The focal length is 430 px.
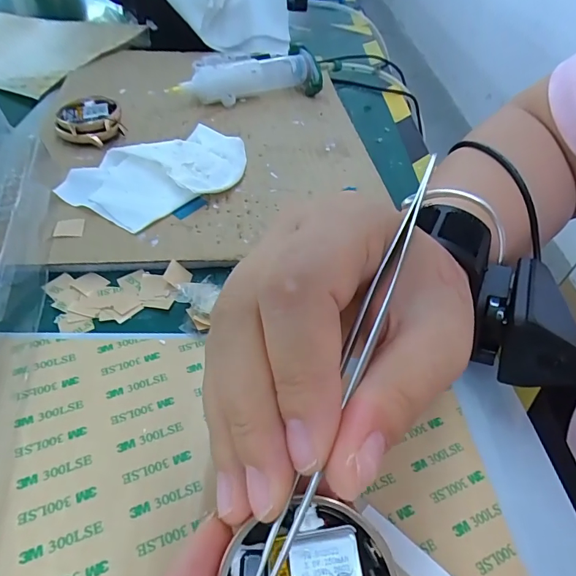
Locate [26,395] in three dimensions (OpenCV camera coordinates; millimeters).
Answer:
(-113, 47, 186)

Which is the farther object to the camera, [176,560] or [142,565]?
[142,565]

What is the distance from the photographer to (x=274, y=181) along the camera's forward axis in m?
0.299

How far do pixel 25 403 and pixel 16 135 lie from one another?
0.179 m

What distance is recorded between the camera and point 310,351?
9.7 centimetres

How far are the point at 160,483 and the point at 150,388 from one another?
0.043 metres

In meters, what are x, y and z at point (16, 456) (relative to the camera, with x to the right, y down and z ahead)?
(-0.106, 0.066, 0.168)

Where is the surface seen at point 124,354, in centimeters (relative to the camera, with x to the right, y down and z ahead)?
(-7.8, 3.2, 20.5)

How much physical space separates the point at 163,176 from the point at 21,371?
0.473 feet

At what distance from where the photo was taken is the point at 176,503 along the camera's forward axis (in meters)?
0.161

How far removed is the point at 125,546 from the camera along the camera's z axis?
0.493 ft

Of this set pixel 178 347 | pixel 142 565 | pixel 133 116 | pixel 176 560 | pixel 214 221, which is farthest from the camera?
pixel 133 116

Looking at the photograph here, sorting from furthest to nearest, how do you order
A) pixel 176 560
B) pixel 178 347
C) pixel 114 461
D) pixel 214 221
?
1. pixel 214 221
2. pixel 178 347
3. pixel 114 461
4. pixel 176 560

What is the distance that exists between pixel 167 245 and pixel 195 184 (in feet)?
0.167

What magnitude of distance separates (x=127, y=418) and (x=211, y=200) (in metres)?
0.148

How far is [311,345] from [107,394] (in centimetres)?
13.0

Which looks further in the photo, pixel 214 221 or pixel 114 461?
pixel 214 221

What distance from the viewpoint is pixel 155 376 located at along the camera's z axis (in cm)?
19.6

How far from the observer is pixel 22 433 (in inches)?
6.88

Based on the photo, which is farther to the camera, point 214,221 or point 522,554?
point 214,221

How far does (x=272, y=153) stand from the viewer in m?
0.331

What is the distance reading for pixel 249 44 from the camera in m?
0.463

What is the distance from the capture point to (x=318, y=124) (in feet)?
1.214
